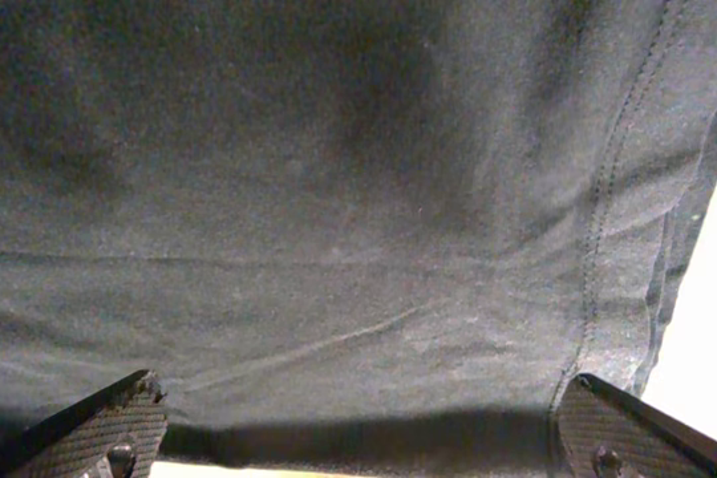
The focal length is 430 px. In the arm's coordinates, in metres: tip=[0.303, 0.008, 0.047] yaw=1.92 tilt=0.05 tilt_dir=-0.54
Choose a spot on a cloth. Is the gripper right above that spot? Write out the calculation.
Cloth: at (340, 199)
Going straight down, the gripper lands at: (368, 285)
Error right in the image ≈ -0.007 m
Error up in the image ≈ 0.029 m
Image right, in the arm's axes = (cos(yaw), sin(yaw)) = (cos(1.92), sin(1.92)) = (-0.342, 0.940)
Image up, in the arm's axes = (-sin(yaw), cos(yaw)) = (-0.940, -0.342)
Move = error right × image right + error up × image up = -0.007 × (-0.342, 0.940) + 0.029 × (-0.940, -0.342) = (-0.025, -0.016) m
Target = tip + move = (0.303, 0.008) + (-0.025, -0.016) = (0.278, -0.008) m
Length of the move = √((-0.025)² + (-0.016)²) = 0.030 m
Lined up (within 0.02 m)? 0.030 ≥ 0.02, so no
